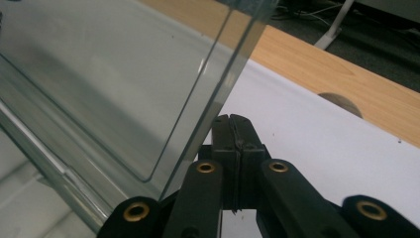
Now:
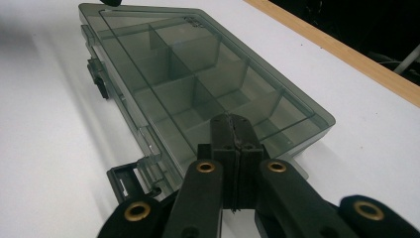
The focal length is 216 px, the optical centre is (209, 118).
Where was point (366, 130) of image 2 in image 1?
hidden
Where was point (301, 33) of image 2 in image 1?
[189, 12]
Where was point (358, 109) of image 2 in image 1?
hidden
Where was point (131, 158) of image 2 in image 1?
out of view
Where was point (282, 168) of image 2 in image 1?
on the gripper
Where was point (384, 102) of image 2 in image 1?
[287, 108]
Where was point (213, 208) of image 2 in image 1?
on the gripper
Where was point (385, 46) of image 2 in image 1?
out of view
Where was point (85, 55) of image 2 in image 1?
out of view
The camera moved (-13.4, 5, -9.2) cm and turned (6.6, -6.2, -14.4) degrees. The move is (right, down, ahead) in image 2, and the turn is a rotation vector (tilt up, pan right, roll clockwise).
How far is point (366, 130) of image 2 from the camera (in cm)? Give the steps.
In image 1: hidden, so can't triangulate
Depth by eye ≈ 22.9 cm
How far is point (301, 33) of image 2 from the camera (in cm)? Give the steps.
In image 1: (189, 12)
Lens distortion: small
Without the rotation = (189, 12) rotated by (-6.6, 6.2, 14.4) degrees = (235, 42)
Parallax in x = 235 - 301 = -66 px
Pixels from centre = 235 - 209 = 26 px
Depth = (focal length * move right - pixels from centre * move ahead) / parallax = (216 * (-13.4) - 26 * (-9.2)) / (-66) = (-2894.4 - (-239.2)) / (-66) = -2655.2 / (-66) = 40.2 cm
